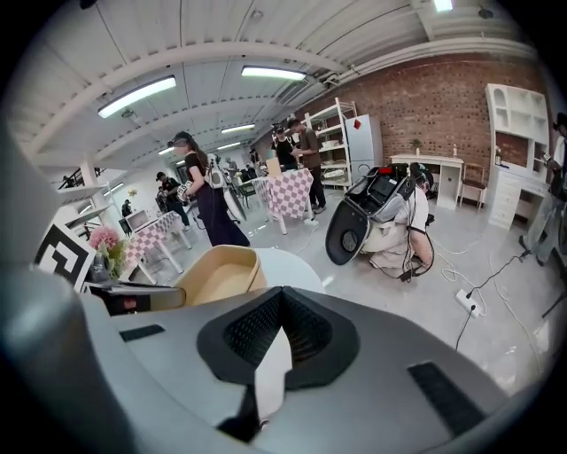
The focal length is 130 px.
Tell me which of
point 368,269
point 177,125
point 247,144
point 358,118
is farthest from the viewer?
point 247,144

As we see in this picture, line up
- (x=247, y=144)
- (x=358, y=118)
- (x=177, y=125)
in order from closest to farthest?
(x=358, y=118) → (x=177, y=125) → (x=247, y=144)

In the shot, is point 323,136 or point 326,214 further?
point 323,136

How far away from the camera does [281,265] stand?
400 mm

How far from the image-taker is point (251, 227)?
230.9 cm

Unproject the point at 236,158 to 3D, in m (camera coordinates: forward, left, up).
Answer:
(5.481, 2.028, 2.839)

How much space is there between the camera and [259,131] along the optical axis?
5105 millimetres

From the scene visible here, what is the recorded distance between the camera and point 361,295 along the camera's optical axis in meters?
0.818

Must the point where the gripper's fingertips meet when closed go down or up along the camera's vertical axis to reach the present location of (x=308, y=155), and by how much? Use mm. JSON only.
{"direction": "up", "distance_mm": 1011}

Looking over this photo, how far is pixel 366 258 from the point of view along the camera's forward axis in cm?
109.6

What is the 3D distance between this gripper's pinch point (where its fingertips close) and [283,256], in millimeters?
331

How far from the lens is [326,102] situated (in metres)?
2.633

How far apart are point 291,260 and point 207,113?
3958mm

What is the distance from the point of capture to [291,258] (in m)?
0.415

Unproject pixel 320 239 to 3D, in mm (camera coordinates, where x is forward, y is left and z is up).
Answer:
(1522, -450, -208)

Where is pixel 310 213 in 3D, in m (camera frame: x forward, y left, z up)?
(1.895, -0.414, 0.126)

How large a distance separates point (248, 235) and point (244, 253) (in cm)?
193.8

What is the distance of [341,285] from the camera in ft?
3.095

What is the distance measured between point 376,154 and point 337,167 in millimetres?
889

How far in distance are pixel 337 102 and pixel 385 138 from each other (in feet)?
3.846

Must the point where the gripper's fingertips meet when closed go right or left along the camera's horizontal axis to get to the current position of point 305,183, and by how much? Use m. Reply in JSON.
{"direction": "right", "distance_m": 0.310}

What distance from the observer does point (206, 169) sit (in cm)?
112.7

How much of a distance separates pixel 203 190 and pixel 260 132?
17.428 ft

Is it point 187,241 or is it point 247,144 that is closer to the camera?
point 187,241

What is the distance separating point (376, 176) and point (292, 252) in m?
1.078

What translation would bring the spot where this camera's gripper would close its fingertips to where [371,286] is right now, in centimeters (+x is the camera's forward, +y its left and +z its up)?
(73.9, -68.8, -43.8)

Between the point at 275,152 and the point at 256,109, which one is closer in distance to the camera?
the point at 275,152
